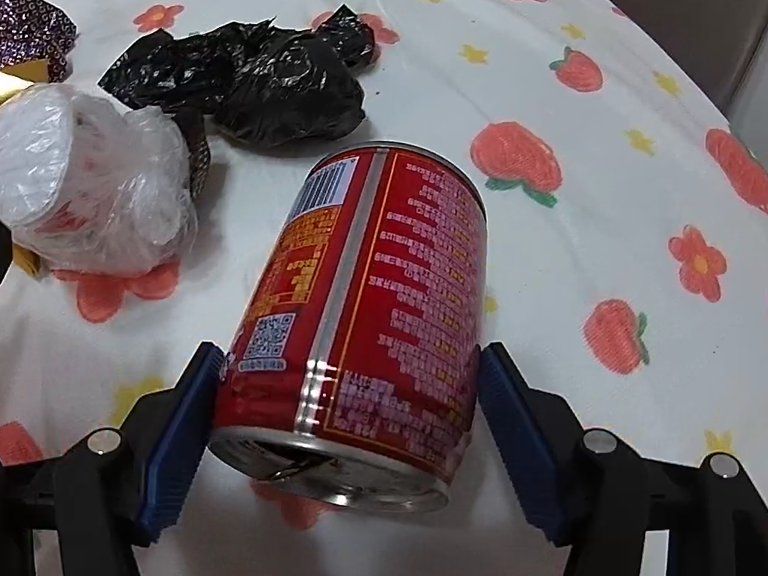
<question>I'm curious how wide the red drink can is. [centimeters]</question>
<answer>5.7 centimeters</answer>
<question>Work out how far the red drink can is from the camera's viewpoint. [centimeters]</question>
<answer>9.9 centimeters</answer>
